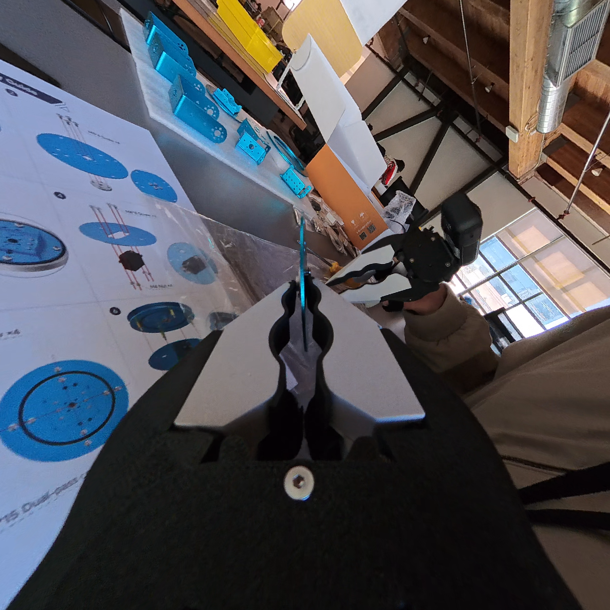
Which has more distance from the camera: the thin blue disc @ <302, 264> or the spot at pixel <95, 230>? Answer in a sentence.
=> Of the pair the spot at pixel <95, 230> and the thin blue disc @ <302, 264>, the one farther out is the spot at pixel <95, 230>.
Guess how far the spot at pixel <39, 438> is from the lens. Use cm. Answer in a sentence.
=> Along the camera's viewing axis, the spot at pixel <39, 438> is 9.2 centimetres out.
Find the distance between the spot at pixel <72, 346> and the camera. Use cm. Answer in a sentence.
=> From the viewpoint of this photo, the spot at pixel <72, 346> is 11.5 centimetres away.
How far does the camera sit from the spot at pixel <602, 204>? Use cm. Answer in a sentence.
=> The z-distance from the camera to the spot at pixel <602, 204> is 398.4 centimetres.
Of the spot at pixel <66, 144> and the spot at pixel <563, 145>, which sits deeper in the scene? Answer in a sentence.
=> In terms of distance to the camera, between the spot at pixel <66, 144> and the spot at pixel <563, 145> the larger belongs to the spot at pixel <563, 145>.
What is the depth value of the spot at pixel <257, 441>? Use cm. Answer in a sentence.
=> From the look of it, the spot at pixel <257, 441> is 7.2 centimetres from the camera.
